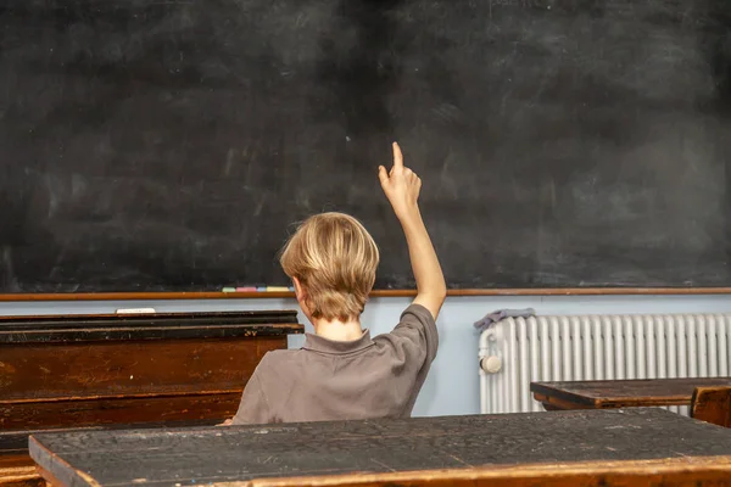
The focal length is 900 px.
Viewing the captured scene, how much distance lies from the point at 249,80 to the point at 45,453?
9.51 ft

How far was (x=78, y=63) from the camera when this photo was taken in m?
3.58

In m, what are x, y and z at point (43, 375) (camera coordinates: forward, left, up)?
(3.00, 1.08, -0.44)

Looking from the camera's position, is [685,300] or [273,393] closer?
[273,393]

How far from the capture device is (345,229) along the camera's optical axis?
1609 mm

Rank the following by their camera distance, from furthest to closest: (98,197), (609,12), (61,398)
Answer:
1. (609,12)
2. (98,197)
3. (61,398)

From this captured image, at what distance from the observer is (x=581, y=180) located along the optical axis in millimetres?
4211

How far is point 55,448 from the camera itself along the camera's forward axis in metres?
1.07

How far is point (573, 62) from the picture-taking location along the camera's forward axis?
4.23m

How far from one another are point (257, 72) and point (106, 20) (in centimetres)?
64

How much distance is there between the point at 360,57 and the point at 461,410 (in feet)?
5.41

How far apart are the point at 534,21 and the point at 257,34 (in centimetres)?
131

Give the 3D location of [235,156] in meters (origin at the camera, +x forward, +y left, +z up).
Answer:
(3.76, 0.55, 0.37)

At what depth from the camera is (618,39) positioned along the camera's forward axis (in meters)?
4.30

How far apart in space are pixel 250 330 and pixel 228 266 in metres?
0.55

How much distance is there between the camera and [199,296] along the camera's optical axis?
12.0ft

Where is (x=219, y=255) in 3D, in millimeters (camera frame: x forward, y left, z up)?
(3717, 604, -48)

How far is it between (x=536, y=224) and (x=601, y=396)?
5.43 ft

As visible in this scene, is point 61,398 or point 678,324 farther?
point 678,324

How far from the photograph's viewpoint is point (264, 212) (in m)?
3.78

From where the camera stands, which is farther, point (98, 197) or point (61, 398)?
point (98, 197)

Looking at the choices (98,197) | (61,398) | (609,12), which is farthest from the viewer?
(609,12)

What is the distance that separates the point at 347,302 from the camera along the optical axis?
1621mm
